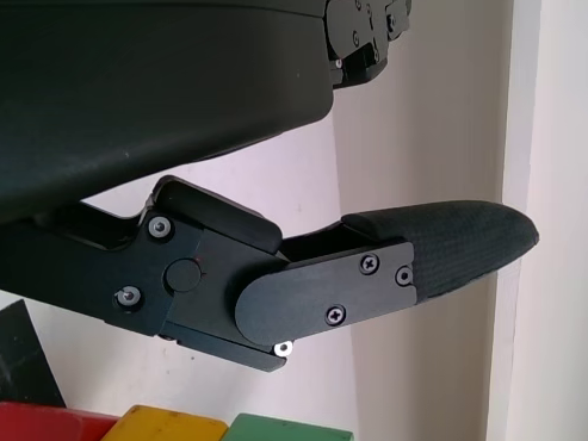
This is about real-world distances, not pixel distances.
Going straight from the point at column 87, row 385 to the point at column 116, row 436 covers 3.0 inches.
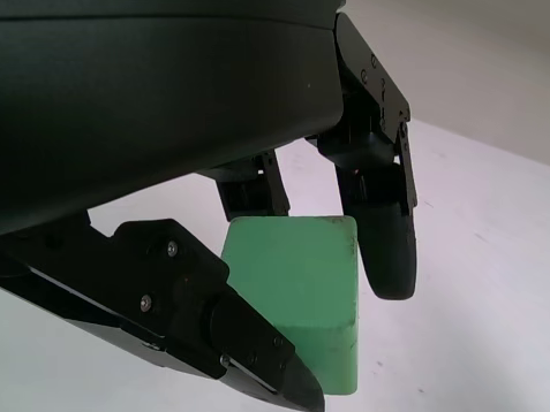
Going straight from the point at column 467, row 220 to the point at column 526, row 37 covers 9.4 inches.
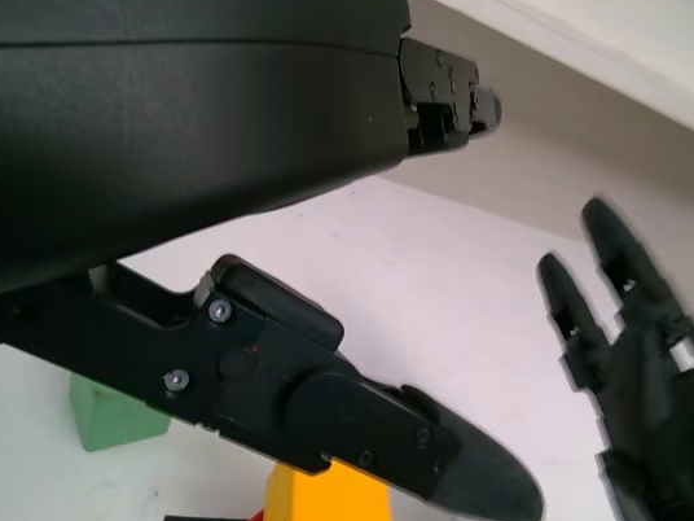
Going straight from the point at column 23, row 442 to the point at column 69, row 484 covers 1.4 inches.
